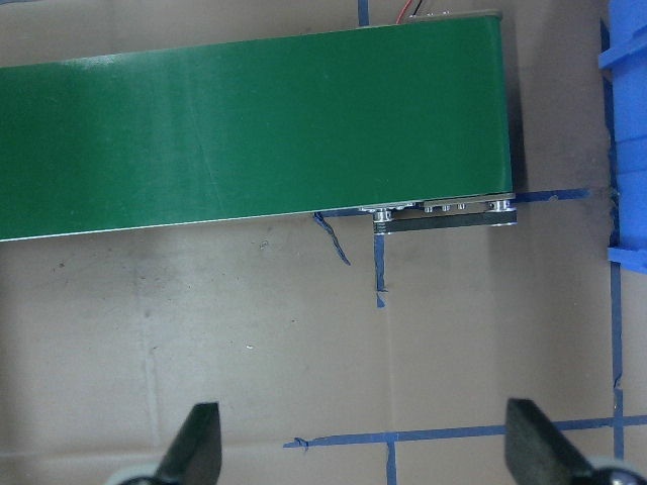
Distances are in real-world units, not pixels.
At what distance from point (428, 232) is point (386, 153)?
0.112 metres

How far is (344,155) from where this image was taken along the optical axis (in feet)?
1.332

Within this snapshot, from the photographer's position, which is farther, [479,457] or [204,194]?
[479,457]

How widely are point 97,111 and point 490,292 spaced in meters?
0.409

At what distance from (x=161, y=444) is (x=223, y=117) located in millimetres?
347

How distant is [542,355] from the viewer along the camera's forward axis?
1.593 feet

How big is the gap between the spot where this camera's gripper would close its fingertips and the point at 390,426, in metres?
0.364

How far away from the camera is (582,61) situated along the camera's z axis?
0.464m

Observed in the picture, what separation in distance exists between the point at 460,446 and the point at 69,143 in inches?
18.89

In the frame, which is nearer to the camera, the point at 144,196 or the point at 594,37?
the point at 144,196

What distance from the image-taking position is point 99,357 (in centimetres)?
49.4

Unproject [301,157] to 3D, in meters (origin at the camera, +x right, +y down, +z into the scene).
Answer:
(-0.021, -0.074, 0.407)

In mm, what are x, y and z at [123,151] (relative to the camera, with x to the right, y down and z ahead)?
(-175, -80, 409)

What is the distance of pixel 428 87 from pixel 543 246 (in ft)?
0.674

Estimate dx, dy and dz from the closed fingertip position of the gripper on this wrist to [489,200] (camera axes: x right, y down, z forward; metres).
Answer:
(0.129, -0.094, 0.242)

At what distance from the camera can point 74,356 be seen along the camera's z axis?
1.621ft

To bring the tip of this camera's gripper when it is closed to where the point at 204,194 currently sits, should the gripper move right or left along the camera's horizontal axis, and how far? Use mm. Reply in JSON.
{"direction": "left", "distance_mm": 117}

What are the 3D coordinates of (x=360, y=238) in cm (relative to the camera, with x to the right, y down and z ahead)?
(3.6, -0.4, 48.1)

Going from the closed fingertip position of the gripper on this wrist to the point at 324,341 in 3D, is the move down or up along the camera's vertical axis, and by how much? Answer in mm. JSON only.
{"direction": "down", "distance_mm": 45}

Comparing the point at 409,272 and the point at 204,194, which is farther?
the point at 409,272

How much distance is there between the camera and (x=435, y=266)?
481 millimetres

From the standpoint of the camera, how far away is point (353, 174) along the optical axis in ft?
1.333

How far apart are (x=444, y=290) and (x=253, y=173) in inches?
8.95

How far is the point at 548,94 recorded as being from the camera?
467mm

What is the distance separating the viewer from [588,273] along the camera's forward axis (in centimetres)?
47.9
